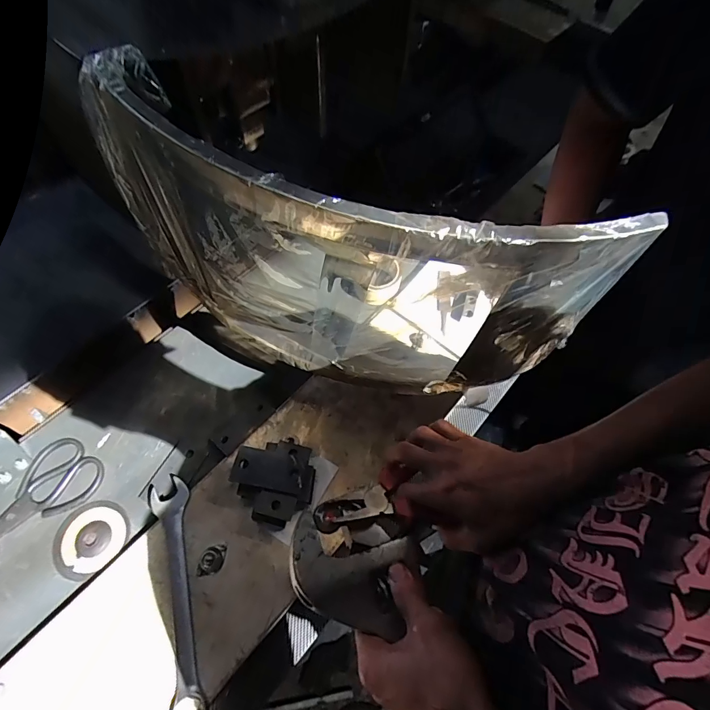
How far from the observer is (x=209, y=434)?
0.630 metres

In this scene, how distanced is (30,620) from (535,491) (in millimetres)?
631

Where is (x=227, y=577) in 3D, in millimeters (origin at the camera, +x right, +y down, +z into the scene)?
(-168, 292, 529)

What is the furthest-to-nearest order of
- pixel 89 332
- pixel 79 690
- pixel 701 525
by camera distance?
pixel 89 332
pixel 79 690
pixel 701 525

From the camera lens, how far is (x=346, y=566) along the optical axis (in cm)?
34.4

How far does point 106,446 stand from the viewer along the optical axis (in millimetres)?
616

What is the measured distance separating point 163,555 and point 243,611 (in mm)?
130

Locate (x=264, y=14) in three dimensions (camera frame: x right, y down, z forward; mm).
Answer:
(-103, -387, 458)

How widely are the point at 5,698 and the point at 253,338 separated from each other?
50.4 cm

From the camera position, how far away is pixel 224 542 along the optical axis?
1.795 feet

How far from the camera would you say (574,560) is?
0.993 feet

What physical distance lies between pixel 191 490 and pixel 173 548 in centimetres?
7.6

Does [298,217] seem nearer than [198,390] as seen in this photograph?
Yes

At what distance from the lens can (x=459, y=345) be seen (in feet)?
2.355

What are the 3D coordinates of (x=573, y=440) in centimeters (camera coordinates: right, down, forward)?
(19.7, 7.7, 36.4)

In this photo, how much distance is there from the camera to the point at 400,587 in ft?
1.105

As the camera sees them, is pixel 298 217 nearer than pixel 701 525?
No

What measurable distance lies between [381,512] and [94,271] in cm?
67.6

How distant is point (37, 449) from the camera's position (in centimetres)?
60.5

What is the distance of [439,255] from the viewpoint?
1.054 feet

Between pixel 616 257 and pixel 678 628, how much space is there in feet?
0.894

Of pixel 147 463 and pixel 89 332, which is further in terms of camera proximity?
pixel 89 332

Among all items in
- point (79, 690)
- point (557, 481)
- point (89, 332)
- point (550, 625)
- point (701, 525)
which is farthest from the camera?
point (89, 332)
